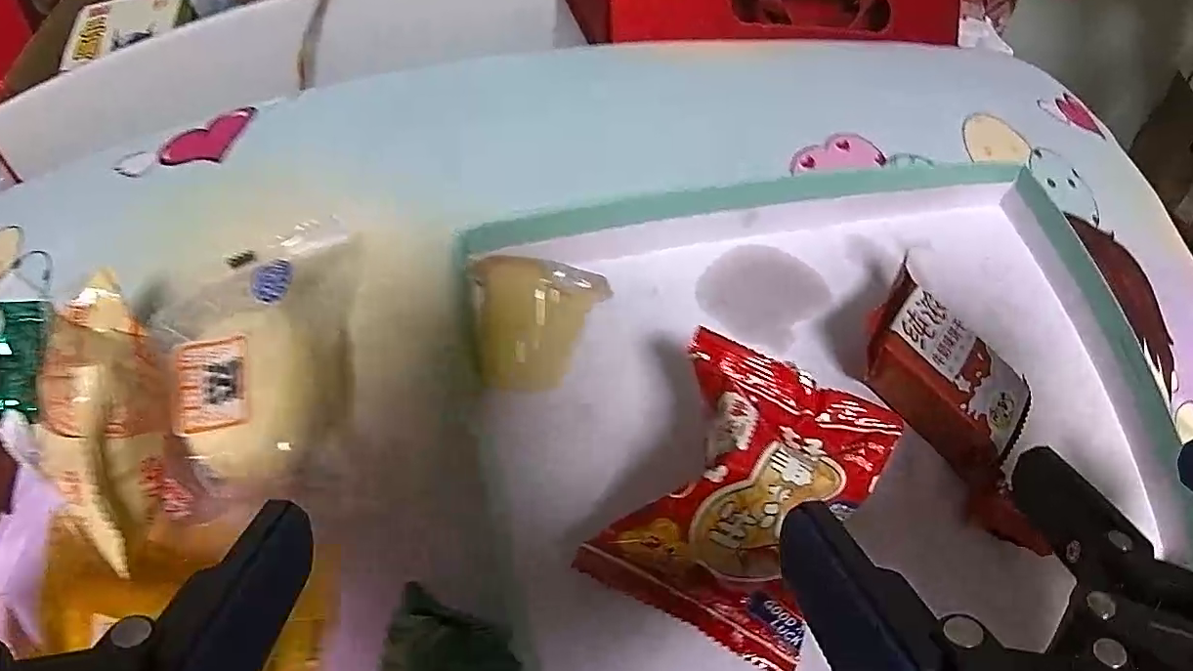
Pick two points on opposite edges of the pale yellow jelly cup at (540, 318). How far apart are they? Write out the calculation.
Real size ≈ 4.2 cm
Endpoints: (540, 260), (540, 390)
Size in the image = 390 - 260 = 130 px
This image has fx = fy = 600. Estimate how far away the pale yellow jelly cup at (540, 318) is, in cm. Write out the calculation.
Distance from the camera = focal length · real size / size in the image = 600 · 4.2 / 130 = 19.4 cm
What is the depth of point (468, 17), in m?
0.313
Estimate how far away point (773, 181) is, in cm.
22.1
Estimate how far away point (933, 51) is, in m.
0.324
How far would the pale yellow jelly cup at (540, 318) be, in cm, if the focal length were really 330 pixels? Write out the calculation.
Distance from the camera = focal length · real size / size in the image = 330 · 4.2 / 130 = 10.7 cm
